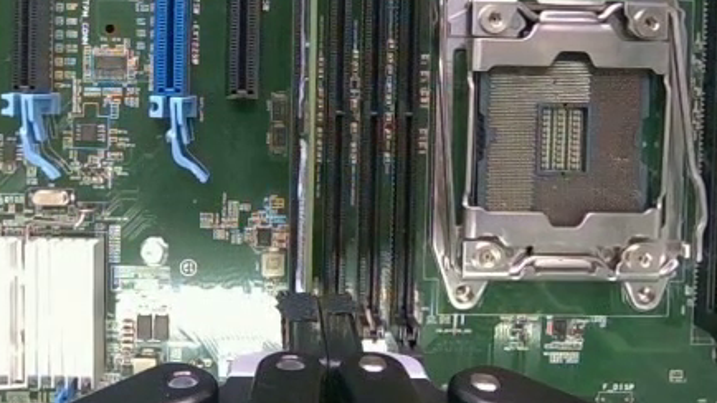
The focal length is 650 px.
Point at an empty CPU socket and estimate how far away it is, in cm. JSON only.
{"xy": [569, 142], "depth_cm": 19.5}
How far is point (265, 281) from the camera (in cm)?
19.7
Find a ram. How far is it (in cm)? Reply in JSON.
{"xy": [303, 71], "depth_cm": 19.2}
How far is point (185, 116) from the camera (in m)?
0.19
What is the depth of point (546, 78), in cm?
19.4
